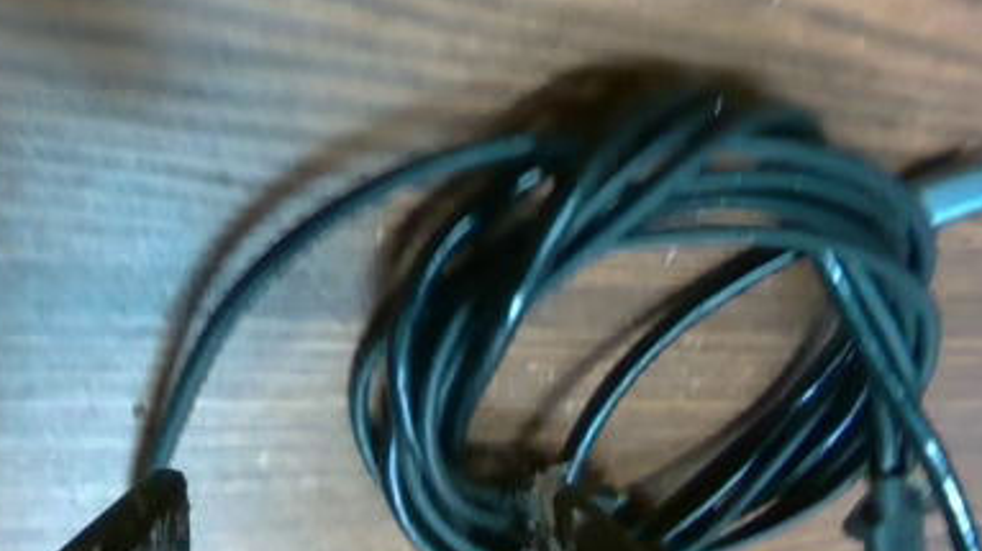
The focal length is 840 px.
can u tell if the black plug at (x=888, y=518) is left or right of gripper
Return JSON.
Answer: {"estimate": "right"}
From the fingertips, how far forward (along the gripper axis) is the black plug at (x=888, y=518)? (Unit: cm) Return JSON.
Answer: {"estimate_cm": 5.7}
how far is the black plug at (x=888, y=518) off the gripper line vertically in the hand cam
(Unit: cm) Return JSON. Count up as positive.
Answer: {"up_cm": -5.9}
